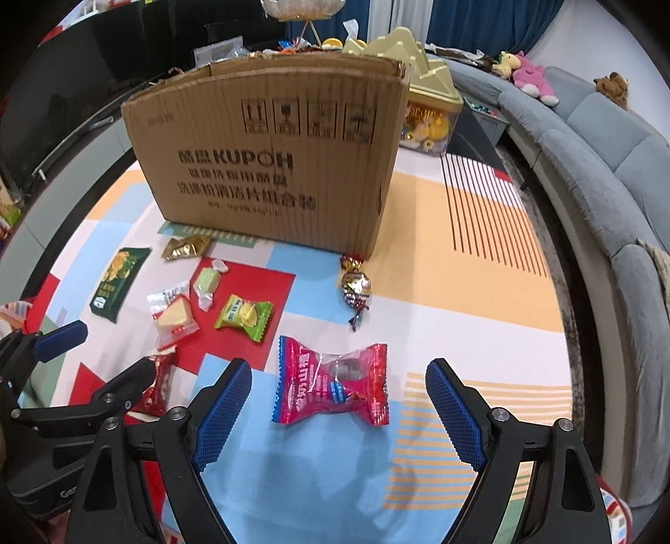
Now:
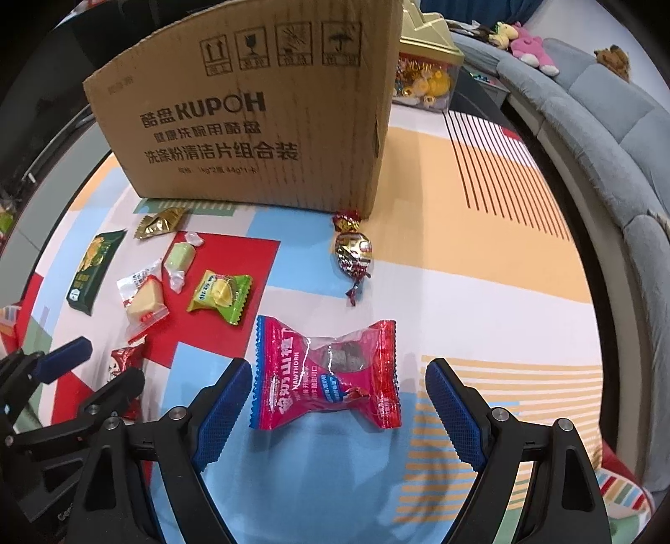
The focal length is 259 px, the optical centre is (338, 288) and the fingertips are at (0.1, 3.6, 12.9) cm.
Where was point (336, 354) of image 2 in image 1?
[341, 367]
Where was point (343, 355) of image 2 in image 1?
[346, 368]
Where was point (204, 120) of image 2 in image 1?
[238, 167]
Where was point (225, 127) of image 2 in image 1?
[257, 175]
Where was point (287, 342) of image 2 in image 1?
[304, 356]
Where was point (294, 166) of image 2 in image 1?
[312, 215]
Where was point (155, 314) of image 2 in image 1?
[186, 329]
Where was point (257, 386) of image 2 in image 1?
[280, 390]
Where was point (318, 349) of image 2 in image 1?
[327, 363]
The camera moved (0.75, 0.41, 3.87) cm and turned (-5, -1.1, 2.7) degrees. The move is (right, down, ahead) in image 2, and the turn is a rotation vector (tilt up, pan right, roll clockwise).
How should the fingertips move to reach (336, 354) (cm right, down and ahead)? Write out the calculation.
Same point in image 1: (341, 367)
Lens distortion: small
Without the rotation = (341, 367) rotated by (5, 1.1, -2.7) degrees = (349, 343)
Shift in x = 349 - 336 = 13 px
Pixels from centre = 349 - 338 = 11 px
Depth = (focal length × move right - pixels from centre × move ahead) / shift = (259 × 0.75 - 11 × 3.87) / 13 = (194.25 - 42.57) / 13 = 151.68 / 13 = 11.7 cm
Right of the camera = (x - centre x) × depth / focal length = (336 - 338) × 11.7 / 259 = -0.1 cm
Down from the camera = (y - centre y) × depth / focal length = (354 - 288) × 11.7 / 259 = 3.0 cm
Offset = (right, down, depth) - fingertips = (-0.1, 3.0, 11.7) - (0.1, 3.6, 12.9) = (-0.2, -0.6, -1.2) cm
Between the fingers? yes
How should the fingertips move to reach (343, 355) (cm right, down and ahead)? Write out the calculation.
Same point in image 1: (346, 368)
Lens distortion: too large to triangulate
Depth ≈ 11.5 cm
Right of the camera = (x - centre x) × depth / focal length = (343 - 338) × 11.5 / 259 = 0.2 cm
Down from the camera = (y - centre y) × depth / focal length = (355 - 288) × 11.5 / 259 = 3.0 cm
Offset = (right, down, depth) - fingertips = (0.2, 3.0, 11.5) - (0.1, 3.6, 12.9) = (0.1, -0.6, -1.4) cm
Between the fingers? yes
